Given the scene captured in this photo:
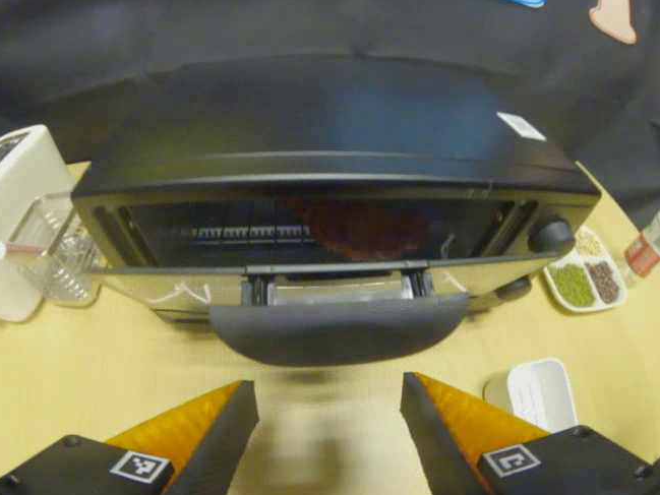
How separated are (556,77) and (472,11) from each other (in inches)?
8.16

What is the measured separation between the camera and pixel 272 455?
190 millimetres

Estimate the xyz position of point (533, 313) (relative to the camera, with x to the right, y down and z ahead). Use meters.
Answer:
(0.210, 0.079, 0.283)

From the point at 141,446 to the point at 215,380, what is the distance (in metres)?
0.160

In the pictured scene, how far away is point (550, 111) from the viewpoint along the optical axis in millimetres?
435

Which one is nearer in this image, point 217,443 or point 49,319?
point 217,443

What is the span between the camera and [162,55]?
0.317m

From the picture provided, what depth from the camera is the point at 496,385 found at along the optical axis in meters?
0.213

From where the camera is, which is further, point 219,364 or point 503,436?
point 219,364

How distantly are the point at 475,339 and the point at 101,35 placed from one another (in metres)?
0.610

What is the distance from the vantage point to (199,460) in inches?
2.93

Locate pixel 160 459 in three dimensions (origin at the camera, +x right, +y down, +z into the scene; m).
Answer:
(-0.049, 0.072, 0.066)

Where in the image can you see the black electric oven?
(328,202)

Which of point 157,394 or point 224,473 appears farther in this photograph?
point 157,394

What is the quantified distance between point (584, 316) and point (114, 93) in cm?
70.1

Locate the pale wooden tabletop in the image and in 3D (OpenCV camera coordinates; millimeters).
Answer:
(75, 375), at (-233, 138, 210)

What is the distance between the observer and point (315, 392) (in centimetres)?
22.9

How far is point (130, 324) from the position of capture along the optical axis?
25.4 centimetres

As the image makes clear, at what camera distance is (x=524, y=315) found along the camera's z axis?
28.1cm
